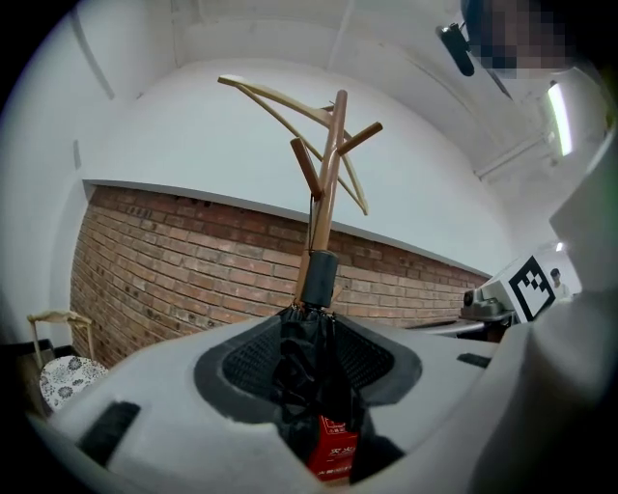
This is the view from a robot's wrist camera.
Measured from the camera, the farther of the folded black umbrella @ (307, 371) and point (290, 239) is point (290, 239).
Measured from the camera, the farther of point (238, 299) and point (393, 192) is point (393, 192).
Measured from the camera, the farther of point (350, 130) and point (188, 241) is point (350, 130).
Measured from the camera, point (273, 235) is 635 millimeters away.
